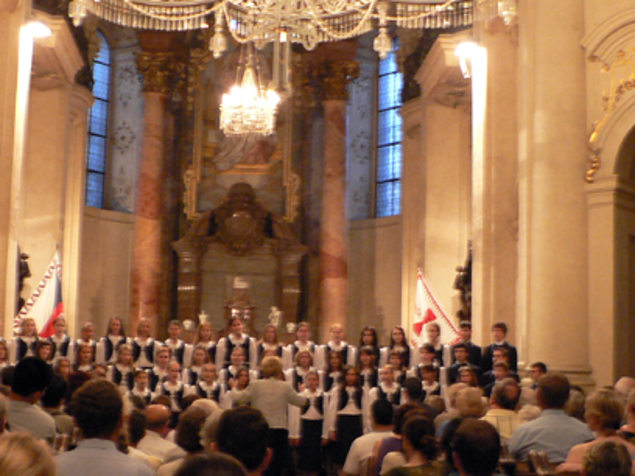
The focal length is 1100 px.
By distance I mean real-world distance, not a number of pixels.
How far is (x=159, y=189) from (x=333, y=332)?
984 centimetres

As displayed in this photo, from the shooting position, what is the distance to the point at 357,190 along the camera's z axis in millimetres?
24687

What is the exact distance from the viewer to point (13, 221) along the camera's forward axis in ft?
48.3

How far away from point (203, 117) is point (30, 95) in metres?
5.25

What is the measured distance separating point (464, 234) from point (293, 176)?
4717 mm

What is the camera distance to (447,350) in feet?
44.1

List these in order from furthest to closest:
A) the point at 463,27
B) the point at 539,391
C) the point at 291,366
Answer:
the point at 463,27, the point at 291,366, the point at 539,391

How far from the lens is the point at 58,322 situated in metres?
14.1

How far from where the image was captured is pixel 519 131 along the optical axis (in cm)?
1373

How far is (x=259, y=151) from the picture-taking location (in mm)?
24381

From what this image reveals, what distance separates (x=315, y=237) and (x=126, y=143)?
15.3 ft

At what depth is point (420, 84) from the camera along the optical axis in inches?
847

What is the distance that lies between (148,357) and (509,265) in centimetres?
506

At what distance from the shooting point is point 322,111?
24034 mm

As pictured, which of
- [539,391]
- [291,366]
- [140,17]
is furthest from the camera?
[291,366]

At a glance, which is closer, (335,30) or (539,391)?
(539,391)

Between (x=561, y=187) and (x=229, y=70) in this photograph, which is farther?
(x=229, y=70)

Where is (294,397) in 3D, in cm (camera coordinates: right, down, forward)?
(-23, 166, 1138)

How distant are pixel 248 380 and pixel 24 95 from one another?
5.28 meters

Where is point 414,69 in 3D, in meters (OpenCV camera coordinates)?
(1.90, -3.30, 21.57)

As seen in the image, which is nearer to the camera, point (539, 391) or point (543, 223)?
point (539, 391)

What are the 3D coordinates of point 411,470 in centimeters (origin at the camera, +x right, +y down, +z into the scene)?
(46, 112, 528)

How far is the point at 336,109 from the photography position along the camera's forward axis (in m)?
23.4
